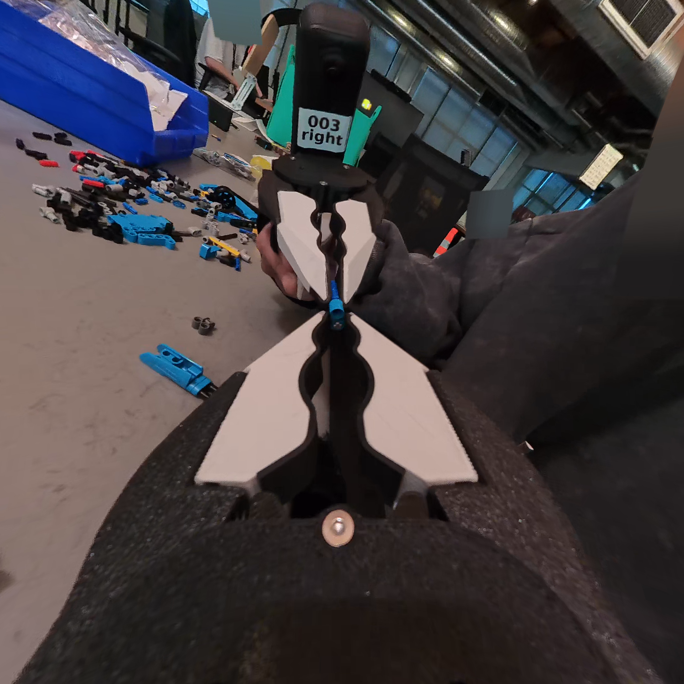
What distance is the blue bin @ (92, 92) from the camera at? Use cm. Round it.
35
Tell me how far into the scene the grey table @ (92, 296) sits, measured from the camera. Use cm. Round it.
22
What distance is the surface at (573, 252) from the camera at? Use cm. Round it.
26
how far is the blue bin @ (92, 92) from the grey table @ (92, 296) in real life
Use cm. Round it.
33
I'd like the distance from the camera to the surface at (191, 74). Use cm. Round it.
217
Now find how far the surface at (573, 252) is from the surface at (170, 307). Use cm. Round it.
36
How far away does the surface at (196, 312) sit from the point where this was shot? Use cm. Round it.
25
